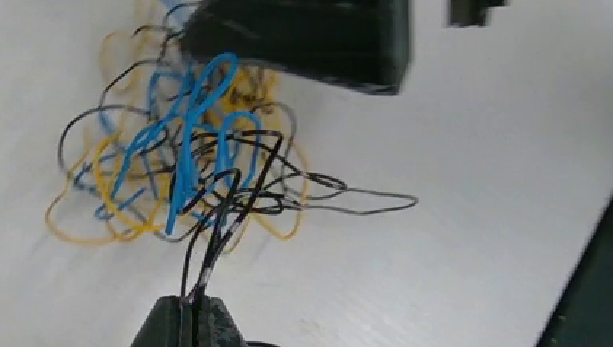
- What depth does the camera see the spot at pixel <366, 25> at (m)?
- 0.195 m
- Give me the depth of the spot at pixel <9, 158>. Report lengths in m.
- 0.308 m
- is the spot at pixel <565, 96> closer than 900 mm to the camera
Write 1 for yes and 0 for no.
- 1
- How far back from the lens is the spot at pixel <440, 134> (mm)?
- 390 mm
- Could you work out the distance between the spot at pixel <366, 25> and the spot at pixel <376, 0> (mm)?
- 8 mm
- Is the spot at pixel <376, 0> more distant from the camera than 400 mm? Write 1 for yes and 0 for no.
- 0
